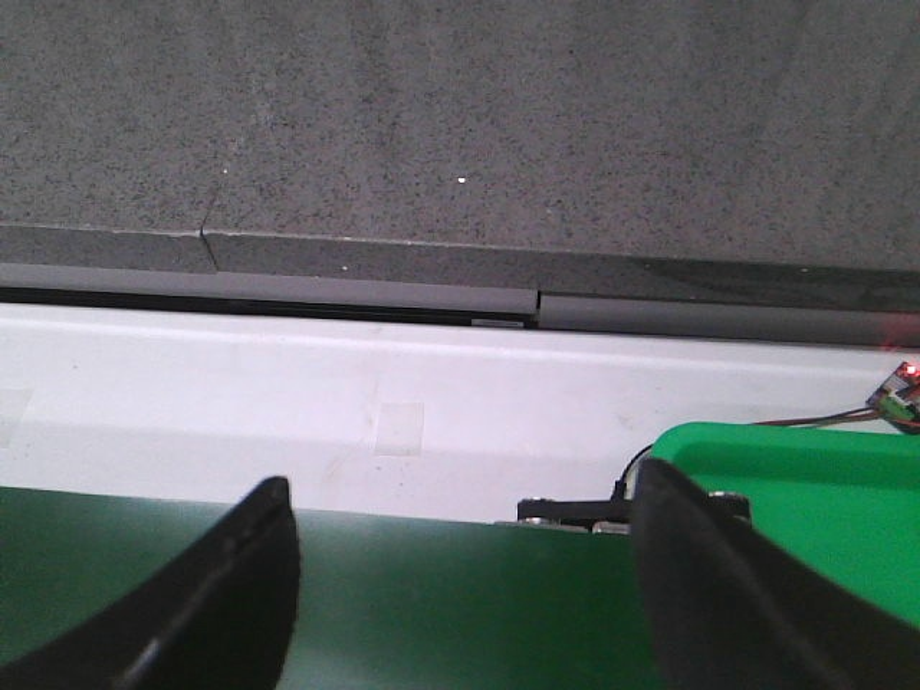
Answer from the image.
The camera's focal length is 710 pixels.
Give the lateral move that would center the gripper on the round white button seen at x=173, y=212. can't see any round white button
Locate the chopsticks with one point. not found
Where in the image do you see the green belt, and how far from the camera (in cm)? x=433, y=605, 34.5 centimeters
